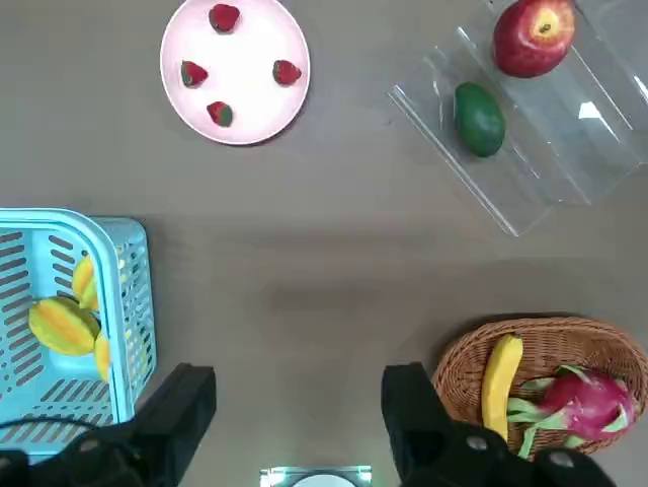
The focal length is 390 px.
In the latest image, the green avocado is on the right.
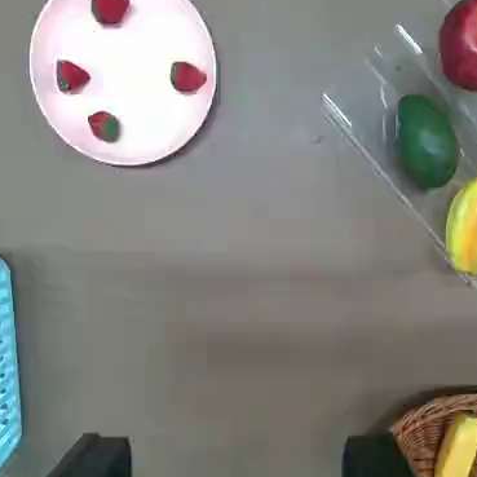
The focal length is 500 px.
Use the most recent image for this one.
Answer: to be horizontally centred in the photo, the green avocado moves left.
